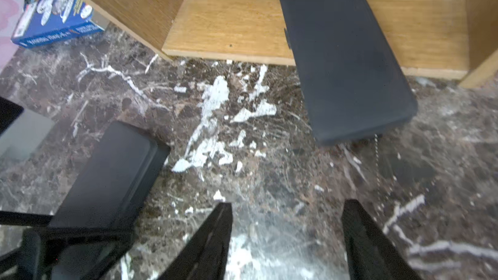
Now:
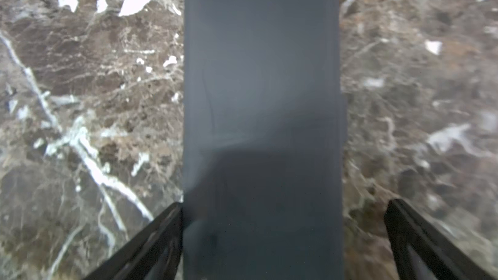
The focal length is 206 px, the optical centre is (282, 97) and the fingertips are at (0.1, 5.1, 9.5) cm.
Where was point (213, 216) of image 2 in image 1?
out of view
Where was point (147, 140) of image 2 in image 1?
[160, 262]
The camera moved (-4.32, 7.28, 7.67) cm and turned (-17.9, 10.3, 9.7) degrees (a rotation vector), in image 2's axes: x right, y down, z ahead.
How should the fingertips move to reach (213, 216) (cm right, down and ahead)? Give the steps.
Same point in image 1: out of view, so can't triangulate
Depth ≈ 10.0 cm
Right of the camera ≈ -3.4 cm
Down from the camera ≈ 5.4 cm
From the fingertips = (right, down, depth) − fingertips = (-3.4, 5.4, 10.0) − (0.1, 5.1, 9.5) = (-3.5, 0.3, 0.5) cm
Is that point where the fingertips would close? maybe
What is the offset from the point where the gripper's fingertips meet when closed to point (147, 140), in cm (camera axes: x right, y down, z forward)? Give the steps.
Same point in image 1: (160, 262)
Lens distortion: small, but non-square pixels can throw off triangulation
Depth ≈ 12.0 cm
Right of the camera ≈ -7.9 cm
Down from the camera ≈ 2.3 cm
From the fingertips = (right, down, depth) − fingertips = (-7.9, 2.3, 12.0) − (0.1, 5.1, 9.5) = (-8.0, -2.8, 2.5) cm
Is that point where the fingertips would close? no
